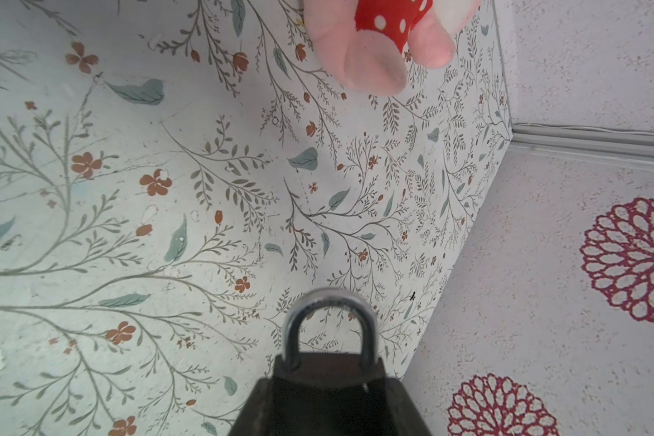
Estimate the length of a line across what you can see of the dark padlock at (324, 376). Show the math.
True size ≈ 3.1 cm
Edges: (273, 375), (385, 379)
Size in the image = √((385 - 273)² + (379 - 375)²) = 112 px
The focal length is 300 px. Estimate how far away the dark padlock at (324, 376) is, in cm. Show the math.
Distance = focal length · true size / size in the image = 300 · 3.1 / 112 = 8.3 cm
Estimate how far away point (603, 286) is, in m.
0.51
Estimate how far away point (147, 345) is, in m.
0.21
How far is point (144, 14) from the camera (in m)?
0.17
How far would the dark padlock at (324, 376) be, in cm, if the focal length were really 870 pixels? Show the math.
Distance = focal length · true size / size in the image = 870 · 3.1 / 112 = 24.1 cm
